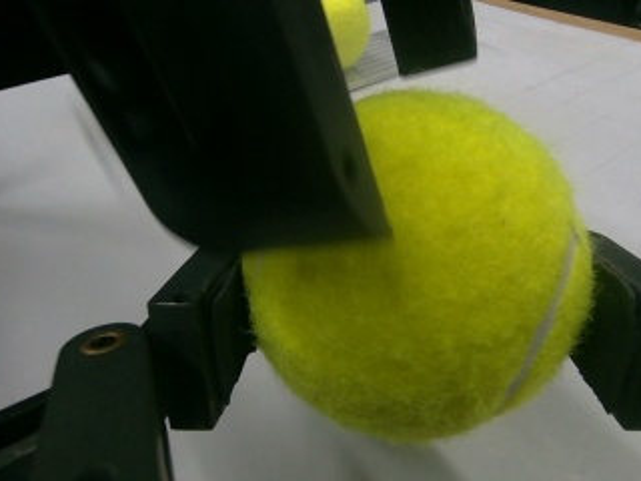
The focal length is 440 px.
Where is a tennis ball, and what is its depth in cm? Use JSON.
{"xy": [417, 325], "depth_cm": 5.0}
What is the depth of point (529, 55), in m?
0.361
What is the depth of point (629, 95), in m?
0.300
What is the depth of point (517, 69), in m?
0.341
